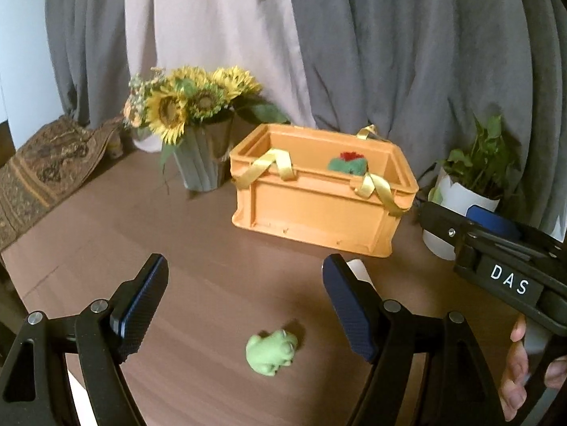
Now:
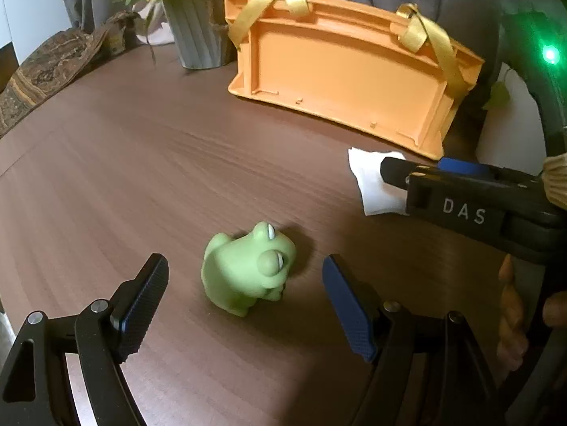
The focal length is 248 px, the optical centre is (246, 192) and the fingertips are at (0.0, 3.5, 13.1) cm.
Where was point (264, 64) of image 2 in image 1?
[259, 204]
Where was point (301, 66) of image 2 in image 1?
[286, 208]
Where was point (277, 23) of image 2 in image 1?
[271, 181]
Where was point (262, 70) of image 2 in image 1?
[258, 209]
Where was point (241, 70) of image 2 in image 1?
[241, 206]
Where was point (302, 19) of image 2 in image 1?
[289, 179]
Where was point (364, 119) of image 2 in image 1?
[332, 239]
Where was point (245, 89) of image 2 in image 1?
[245, 221]
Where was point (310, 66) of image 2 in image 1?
[293, 207]
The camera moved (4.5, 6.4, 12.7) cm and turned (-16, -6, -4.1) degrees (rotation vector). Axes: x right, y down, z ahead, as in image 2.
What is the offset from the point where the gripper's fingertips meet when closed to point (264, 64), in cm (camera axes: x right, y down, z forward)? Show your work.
In image 1: (259, 204)
Lens distortion: too large to triangulate
Estimated depth ≈ 26.6 cm
Right of the camera ≈ 2.2 cm
Down from the camera ≈ -15.1 cm
From the fingertips = (right, down, depth) − fingertips = (2.2, -15.1, 26.6) − (0.0, 3.5, 13.1) = (2.2, -18.6, 13.5) cm
Would the fingertips close on that exact spot? no
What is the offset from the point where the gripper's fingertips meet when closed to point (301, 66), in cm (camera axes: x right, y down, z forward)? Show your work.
In image 1: (286, 208)
Lens distortion: too large to triangulate
Estimated depth ≈ 24.7 cm
Right of the camera ≈ 6.2 cm
Down from the camera ≈ -14.0 cm
From the fingertips = (right, down, depth) − fingertips = (6.2, -14.0, 24.7) − (0.0, 3.5, 13.1) = (6.2, -17.5, 11.6) cm
Would the fingertips close on that exact spot? no
